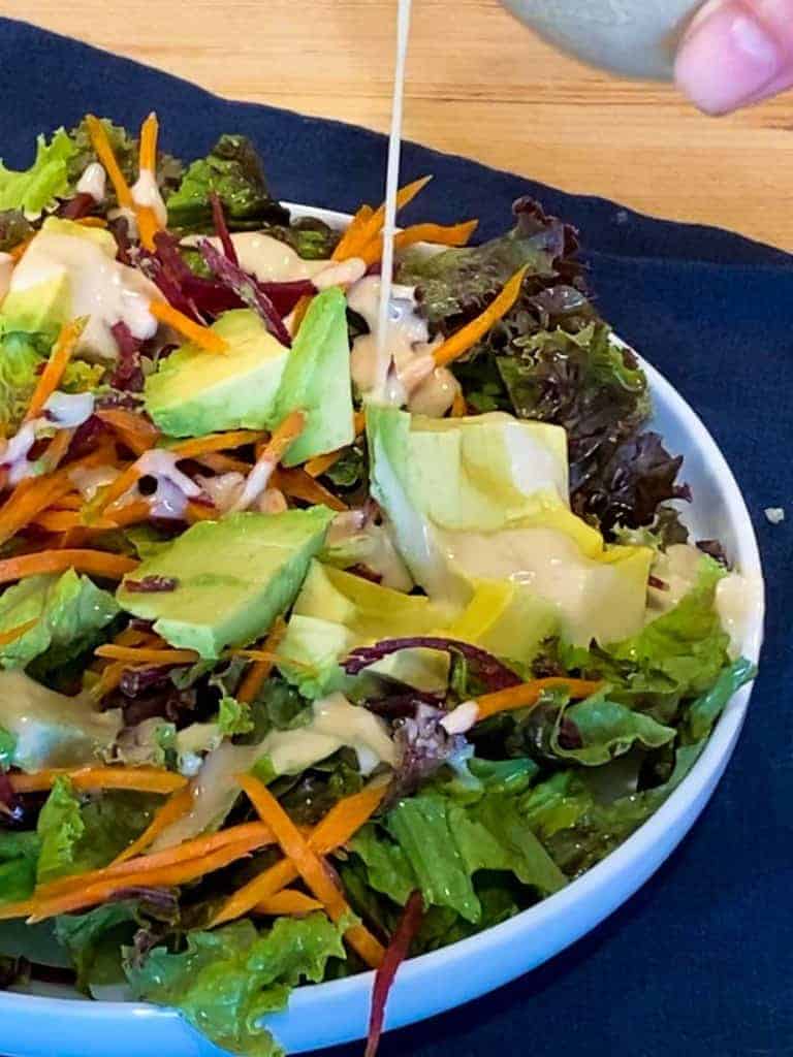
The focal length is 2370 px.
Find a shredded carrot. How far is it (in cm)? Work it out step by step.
Position in the image: (166, 856)
Endpoints: (37, 892), (270, 829)
Size in pixels = √((270 - 37)² + (892 - 829)²) = 241 px
Physical size ≈ 5.3 cm
Distance = focal length · physical size / size in pixels = 2370 · 5.3 / 241 = 52.1 cm
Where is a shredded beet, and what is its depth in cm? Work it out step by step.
Position in the image: (447, 646)
Endpoints: (354, 650), (519, 677)
Size in pixels = √((519 - 354)² + (677 - 650)²) = 167 px
Physical size ≈ 3.9 cm
Distance = focal length · physical size / size in pixels = 2370 · 3.9 / 167 = 55.3 cm
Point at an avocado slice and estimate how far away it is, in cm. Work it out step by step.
Position in the image: (500, 519)
Endpoints: (367, 424), (642, 618)
Size in pixels = √((642 - 367)² + (618 - 424)²) = 337 px
Physical size ≈ 8.4 cm
Distance = focal length · physical size / size in pixels = 2370 · 8.4 / 337 = 59.1 cm
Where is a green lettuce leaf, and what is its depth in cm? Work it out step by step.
Position in the image: (451, 849)
Endpoints: (352, 849), (544, 851)
Size in pixels = √((544 - 352)² + (851 - 849)²) = 192 px
Physical size ≈ 4.3 cm
Distance = focal length · physical size / size in pixels = 2370 · 4.3 / 192 = 53.1 cm
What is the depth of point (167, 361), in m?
0.60
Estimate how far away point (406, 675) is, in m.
0.55
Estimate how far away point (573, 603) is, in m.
0.57
